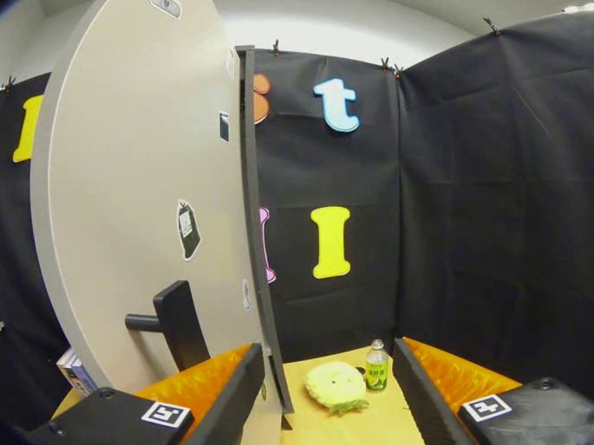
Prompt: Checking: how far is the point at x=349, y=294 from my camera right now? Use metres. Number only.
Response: 1.095

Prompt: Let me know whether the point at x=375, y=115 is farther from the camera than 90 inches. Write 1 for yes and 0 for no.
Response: 0

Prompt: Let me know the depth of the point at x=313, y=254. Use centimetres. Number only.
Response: 105.1

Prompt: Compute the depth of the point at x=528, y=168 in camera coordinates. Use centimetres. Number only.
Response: 63.1

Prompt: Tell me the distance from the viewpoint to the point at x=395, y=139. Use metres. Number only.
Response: 1.118

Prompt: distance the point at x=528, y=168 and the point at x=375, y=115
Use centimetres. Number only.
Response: 67.2

